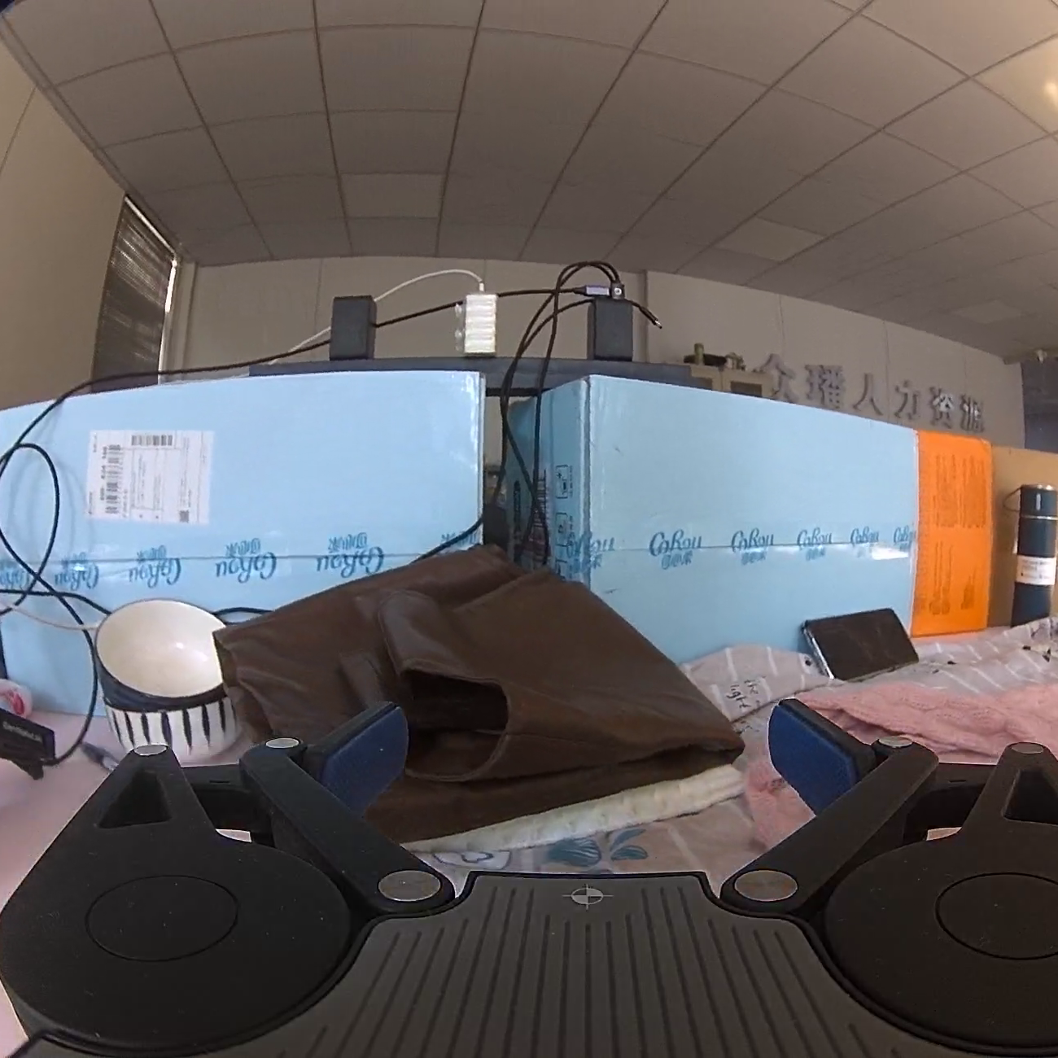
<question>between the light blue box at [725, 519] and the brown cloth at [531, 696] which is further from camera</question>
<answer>the light blue box</answer>
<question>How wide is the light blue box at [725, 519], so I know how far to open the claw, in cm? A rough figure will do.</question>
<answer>23 centimeters</answer>
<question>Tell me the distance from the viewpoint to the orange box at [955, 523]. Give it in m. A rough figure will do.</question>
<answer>0.74 meters</answer>
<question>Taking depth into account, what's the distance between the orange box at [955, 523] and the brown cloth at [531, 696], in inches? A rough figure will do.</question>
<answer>29 inches</answer>
